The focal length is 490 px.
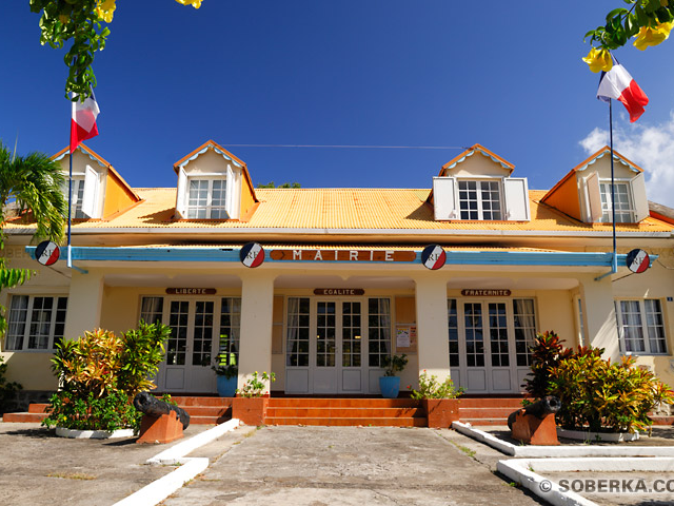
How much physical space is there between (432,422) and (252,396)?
396cm

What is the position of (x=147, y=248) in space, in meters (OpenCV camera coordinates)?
(-4.28, -0.11, 11.08)

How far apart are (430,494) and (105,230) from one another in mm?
10562

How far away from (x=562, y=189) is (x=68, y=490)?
14.4 meters

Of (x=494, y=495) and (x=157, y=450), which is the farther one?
(x=157, y=450)

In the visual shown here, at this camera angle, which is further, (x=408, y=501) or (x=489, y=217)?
(x=489, y=217)

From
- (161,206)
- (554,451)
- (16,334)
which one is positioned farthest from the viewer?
(161,206)

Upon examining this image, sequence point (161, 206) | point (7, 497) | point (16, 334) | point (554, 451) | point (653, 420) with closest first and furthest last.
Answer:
1. point (7, 497)
2. point (554, 451)
3. point (653, 420)
4. point (16, 334)
5. point (161, 206)

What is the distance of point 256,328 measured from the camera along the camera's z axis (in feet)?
37.3

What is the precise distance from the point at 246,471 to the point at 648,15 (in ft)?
19.2

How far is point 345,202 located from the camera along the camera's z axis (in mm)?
15998

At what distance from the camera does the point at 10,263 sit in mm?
12856

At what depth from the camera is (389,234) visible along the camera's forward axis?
12559 mm

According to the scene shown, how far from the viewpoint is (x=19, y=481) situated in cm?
530

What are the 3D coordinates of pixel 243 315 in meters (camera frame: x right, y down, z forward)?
(-2.19, 1.47, 11.45)

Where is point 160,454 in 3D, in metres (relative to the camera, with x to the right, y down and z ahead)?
(-2.23, 2.56, 6.20)

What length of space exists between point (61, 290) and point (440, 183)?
34.8 ft

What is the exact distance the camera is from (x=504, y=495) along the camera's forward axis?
4.93 m

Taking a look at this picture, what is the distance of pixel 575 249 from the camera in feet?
42.3

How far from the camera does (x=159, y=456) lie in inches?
241

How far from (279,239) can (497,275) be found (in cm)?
556

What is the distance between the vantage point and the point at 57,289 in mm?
12829

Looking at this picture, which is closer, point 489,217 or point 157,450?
point 157,450
